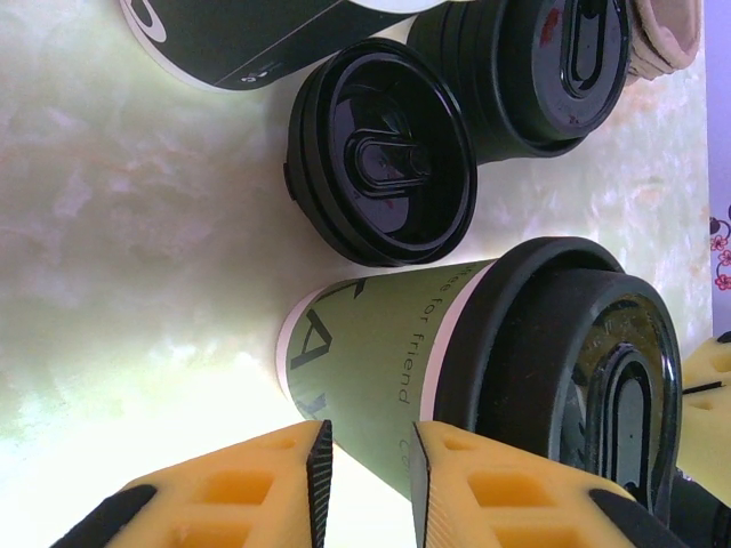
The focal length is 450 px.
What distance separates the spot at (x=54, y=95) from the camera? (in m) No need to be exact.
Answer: The spot at (x=54, y=95) sits about 0.14 m away.
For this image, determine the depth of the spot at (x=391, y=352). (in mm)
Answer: The depth is 121 mm.
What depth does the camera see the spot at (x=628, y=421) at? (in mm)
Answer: About 104 mm from the camera.
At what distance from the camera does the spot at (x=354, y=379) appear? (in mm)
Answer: Around 134 mm.
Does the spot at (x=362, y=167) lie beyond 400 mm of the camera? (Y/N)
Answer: N
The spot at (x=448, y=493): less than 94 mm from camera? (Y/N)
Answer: Y
